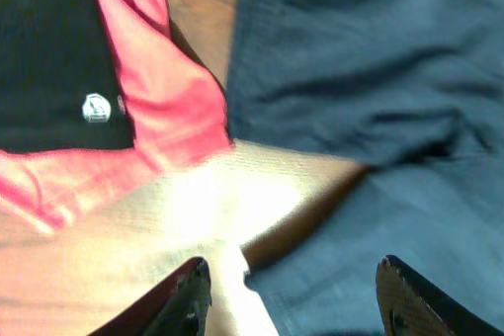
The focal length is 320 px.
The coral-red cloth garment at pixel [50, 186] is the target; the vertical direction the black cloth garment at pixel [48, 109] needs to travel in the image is down.
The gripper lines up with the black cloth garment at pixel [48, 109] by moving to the left.
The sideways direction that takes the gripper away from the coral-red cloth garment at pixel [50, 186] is right.
